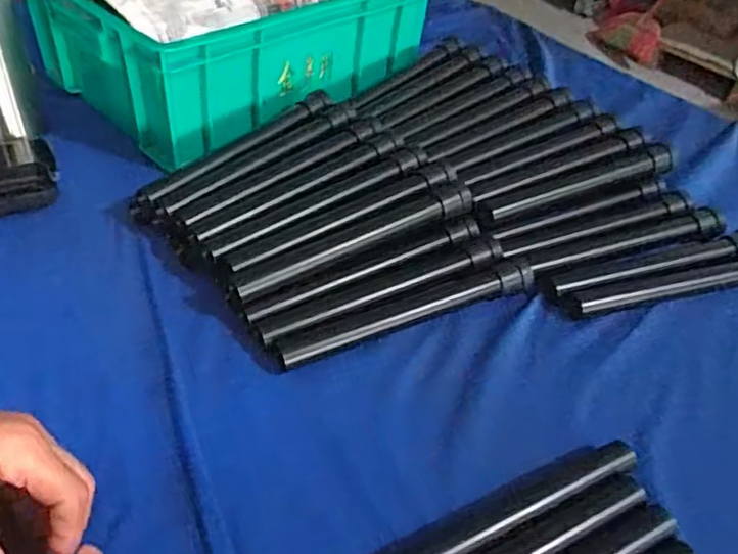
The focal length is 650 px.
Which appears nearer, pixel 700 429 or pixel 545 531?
pixel 545 531

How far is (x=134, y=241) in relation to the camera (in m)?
0.609

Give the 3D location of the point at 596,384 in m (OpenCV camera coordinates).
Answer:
(0.189, 0.089, 0.541)

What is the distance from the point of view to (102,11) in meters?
0.648

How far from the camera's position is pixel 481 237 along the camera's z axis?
635 millimetres

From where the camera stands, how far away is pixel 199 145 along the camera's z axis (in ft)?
2.335

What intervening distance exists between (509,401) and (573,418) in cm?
5.1

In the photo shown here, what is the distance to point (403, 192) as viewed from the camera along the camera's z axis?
62.8 cm

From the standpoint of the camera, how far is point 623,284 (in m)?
0.612

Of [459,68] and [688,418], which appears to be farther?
[459,68]

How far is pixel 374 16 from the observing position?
77.7 cm

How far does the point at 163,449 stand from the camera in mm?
453

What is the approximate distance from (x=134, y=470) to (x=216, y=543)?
0.076 meters

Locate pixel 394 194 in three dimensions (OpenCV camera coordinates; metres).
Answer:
(0.024, -0.079, 0.625)

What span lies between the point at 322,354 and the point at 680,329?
32.3 centimetres

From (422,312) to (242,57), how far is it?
1.073 ft

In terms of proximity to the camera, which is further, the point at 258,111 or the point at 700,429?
the point at 258,111

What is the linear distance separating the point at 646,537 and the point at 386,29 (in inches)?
24.87

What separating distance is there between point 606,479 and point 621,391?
0.346 feet

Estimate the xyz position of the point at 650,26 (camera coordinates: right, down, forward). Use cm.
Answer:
(105.4, -93.9, 243.8)

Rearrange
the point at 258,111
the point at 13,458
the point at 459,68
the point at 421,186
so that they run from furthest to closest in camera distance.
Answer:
1. the point at 459,68
2. the point at 258,111
3. the point at 421,186
4. the point at 13,458

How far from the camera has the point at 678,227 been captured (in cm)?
67.1

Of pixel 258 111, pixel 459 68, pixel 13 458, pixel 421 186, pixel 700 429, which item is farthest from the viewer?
pixel 459 68
